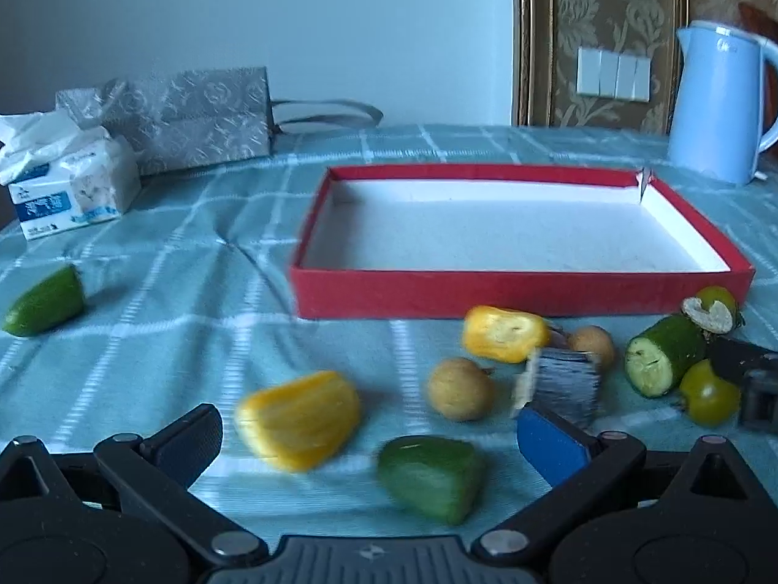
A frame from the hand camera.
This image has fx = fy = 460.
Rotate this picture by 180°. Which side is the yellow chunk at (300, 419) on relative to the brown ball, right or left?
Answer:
Right.
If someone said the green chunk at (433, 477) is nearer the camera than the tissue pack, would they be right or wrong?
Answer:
Right.
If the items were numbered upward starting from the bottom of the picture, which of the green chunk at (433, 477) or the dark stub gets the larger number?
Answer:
The dark stub.
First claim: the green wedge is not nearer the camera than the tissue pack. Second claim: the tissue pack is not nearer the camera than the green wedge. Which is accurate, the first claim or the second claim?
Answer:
The second claim.
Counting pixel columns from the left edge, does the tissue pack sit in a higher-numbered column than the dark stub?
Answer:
No.
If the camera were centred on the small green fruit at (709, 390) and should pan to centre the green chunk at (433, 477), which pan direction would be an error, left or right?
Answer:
Right.
